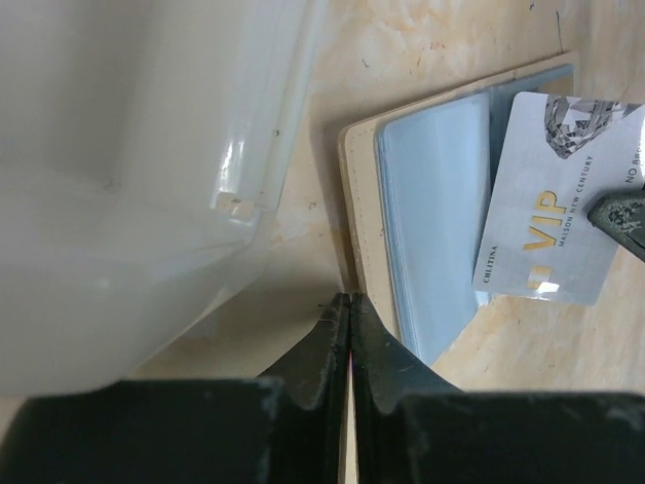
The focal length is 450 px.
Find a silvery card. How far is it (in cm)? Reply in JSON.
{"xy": [582, 143], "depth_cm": 16.5}
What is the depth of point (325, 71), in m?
0.130
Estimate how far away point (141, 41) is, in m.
0.098
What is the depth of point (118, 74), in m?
0.097
